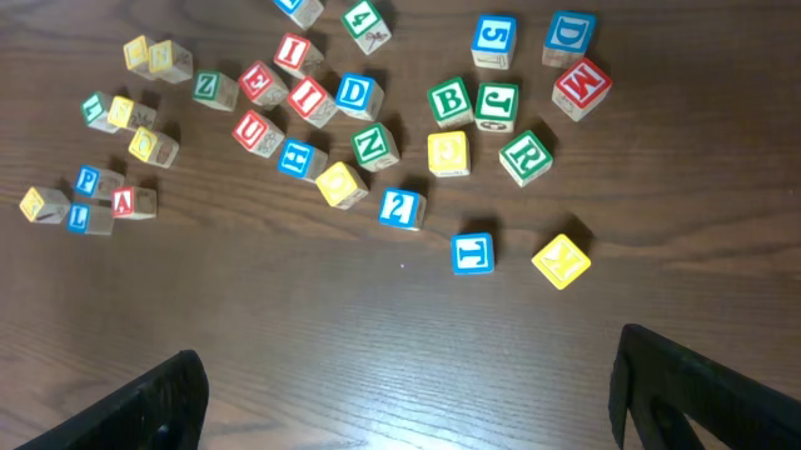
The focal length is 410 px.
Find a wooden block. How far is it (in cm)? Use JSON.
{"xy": [582, 86], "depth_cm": 30.0}
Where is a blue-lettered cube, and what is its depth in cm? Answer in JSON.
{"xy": [402, 210], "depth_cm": 33.2}
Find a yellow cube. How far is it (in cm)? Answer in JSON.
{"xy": [560, 260], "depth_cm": 29.4}
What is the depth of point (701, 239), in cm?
29.6
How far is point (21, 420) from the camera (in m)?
0.481
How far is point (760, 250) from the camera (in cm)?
28.5
